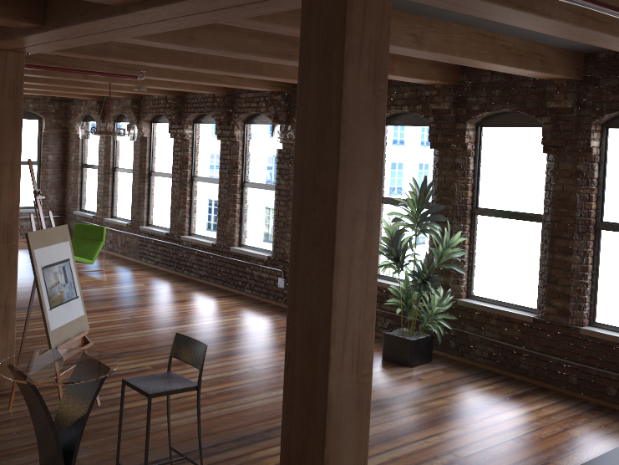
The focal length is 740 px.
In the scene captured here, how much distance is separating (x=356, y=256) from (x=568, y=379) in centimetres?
518

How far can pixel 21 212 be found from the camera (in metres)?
15.9

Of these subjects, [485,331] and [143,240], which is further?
[143,240]

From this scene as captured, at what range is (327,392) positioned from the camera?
3.28 meters

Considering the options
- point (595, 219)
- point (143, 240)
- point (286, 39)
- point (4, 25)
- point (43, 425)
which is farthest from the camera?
point (143, 240)

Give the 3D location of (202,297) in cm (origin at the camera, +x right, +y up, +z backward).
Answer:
(-162, -98, -1126)

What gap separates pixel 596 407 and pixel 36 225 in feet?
41.3

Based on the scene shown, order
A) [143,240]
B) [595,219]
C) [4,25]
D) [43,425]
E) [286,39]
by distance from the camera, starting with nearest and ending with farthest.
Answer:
[43,425] → [4,25] → [286,39] → [595,219] → [143,240]

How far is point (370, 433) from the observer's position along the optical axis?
6.31 metres

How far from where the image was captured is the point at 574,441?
6.44 metres

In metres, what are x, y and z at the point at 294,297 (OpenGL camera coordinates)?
(-0.07, -0.29, -3.41)

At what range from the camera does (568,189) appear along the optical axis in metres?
7.55

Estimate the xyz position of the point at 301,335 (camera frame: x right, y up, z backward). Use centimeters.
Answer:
(-4, -46, -339)

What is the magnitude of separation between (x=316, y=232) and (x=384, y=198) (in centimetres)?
639

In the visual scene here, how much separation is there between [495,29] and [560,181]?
213 centimetres

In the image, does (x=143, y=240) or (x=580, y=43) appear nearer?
(x=580, y=43)

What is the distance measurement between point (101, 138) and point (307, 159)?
7.35 metres

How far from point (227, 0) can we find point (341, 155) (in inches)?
46.4

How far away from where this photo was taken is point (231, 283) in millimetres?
11877

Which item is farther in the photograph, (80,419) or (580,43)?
(580,43)

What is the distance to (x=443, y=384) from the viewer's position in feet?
25.4

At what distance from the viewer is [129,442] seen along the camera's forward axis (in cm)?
580

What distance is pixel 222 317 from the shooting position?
33.0 feet
